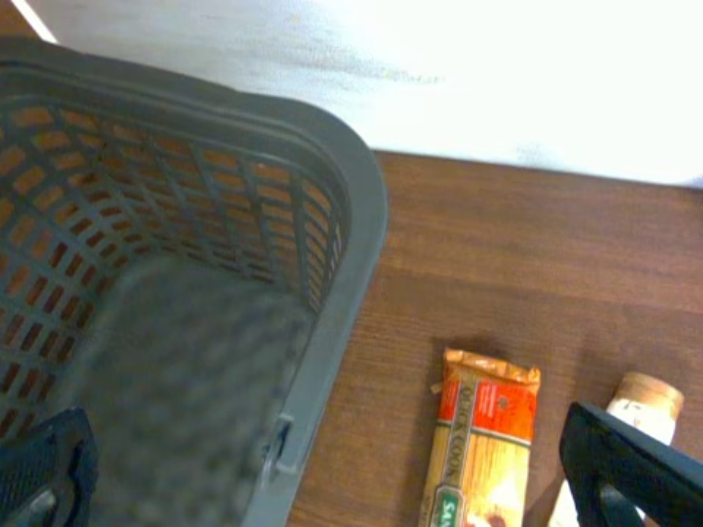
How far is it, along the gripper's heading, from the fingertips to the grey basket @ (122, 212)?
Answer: 34.7 centimetres
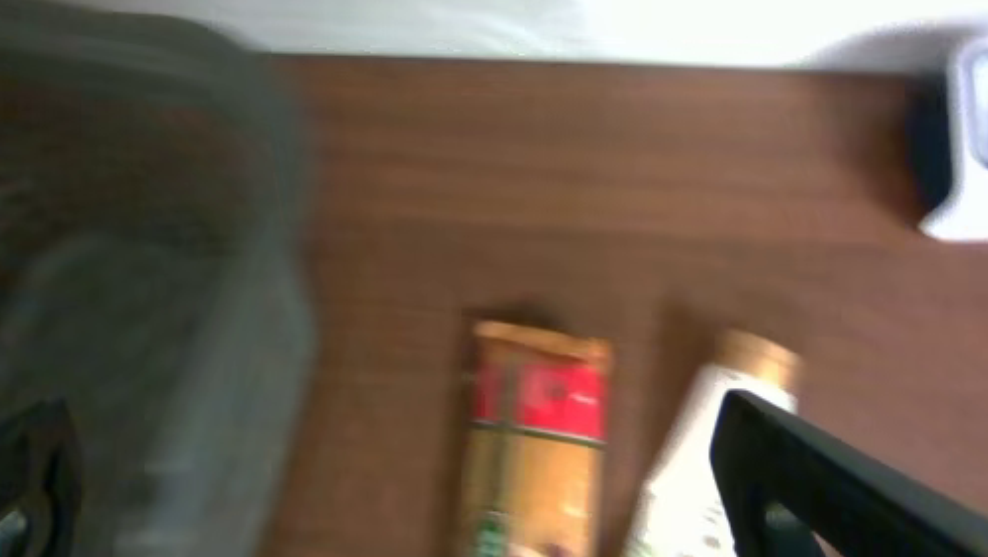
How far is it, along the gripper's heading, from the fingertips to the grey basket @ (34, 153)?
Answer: 28.4 centimetres
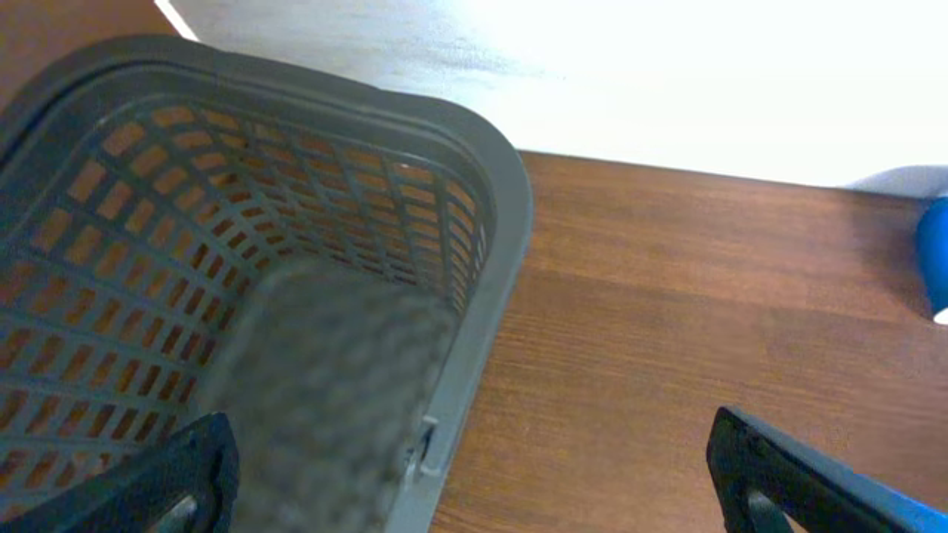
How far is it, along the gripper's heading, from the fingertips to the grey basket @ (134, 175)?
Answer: 22.9 centimetres
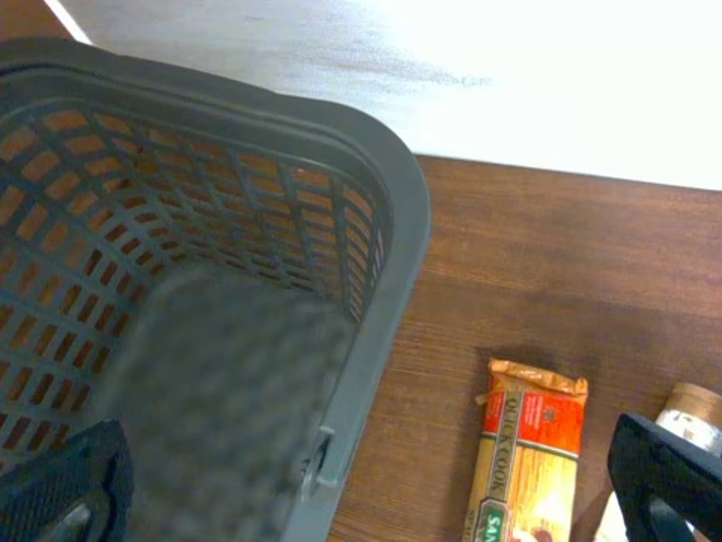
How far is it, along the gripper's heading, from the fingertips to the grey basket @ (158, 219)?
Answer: 34.3 centimetres
